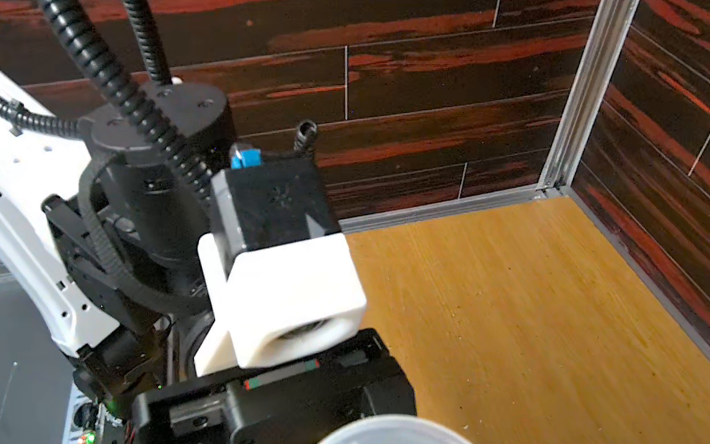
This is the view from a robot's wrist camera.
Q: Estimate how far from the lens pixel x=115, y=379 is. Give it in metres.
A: 0.479 metres
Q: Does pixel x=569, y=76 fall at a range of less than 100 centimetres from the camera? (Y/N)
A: Y
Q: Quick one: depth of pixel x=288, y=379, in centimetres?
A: 17.2 centimetres
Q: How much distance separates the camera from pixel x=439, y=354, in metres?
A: 0.644 metres
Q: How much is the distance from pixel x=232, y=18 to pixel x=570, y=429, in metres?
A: 0.643 metres
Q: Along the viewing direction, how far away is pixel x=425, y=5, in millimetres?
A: 708 millimetres
